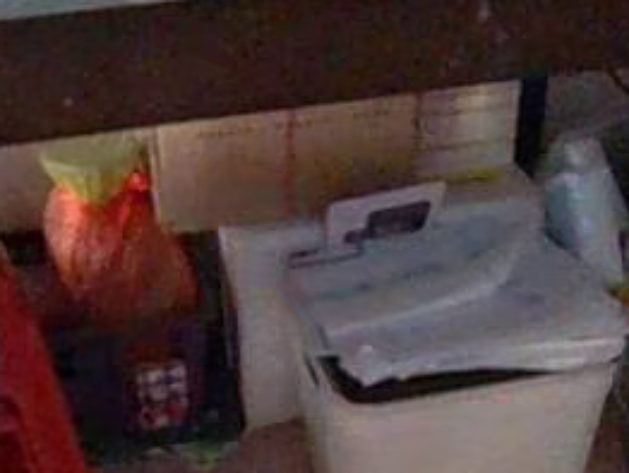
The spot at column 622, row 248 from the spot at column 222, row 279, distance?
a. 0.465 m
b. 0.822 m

a. 0.465 m

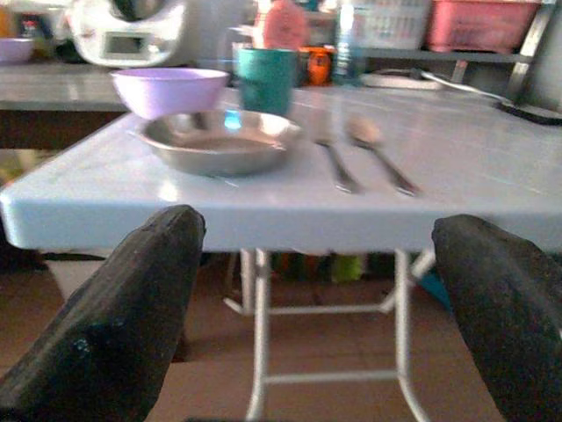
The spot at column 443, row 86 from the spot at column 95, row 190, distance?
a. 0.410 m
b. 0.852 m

b. 0.852 m

